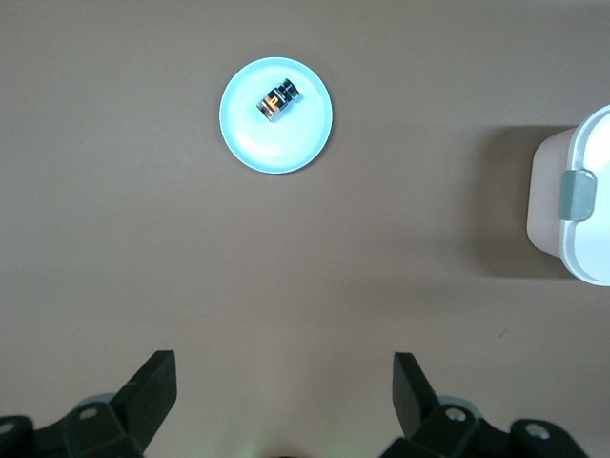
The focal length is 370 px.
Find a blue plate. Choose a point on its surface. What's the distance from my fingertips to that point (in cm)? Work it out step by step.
Where the fingertips would meet: pixel (284, 372), depth ≈ 16.4 cm
Blue plate: pixel (282, 145), depth ≈ 62.4 cm
Ahead = object depth - fingertip depth = 62.4 - 16.4 = 46.0 cm
Right of the fingertips ≈ -3.3 cm
Down from the fingertips ≈ -21.0 cm
Distance = √(ahead² + right² + down²) = √(46.0² + (-3.3)² + (-21.0)²) = 50.7 cm
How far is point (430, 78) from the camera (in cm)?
60.6
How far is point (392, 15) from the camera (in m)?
0.596
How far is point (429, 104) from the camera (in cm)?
61.2
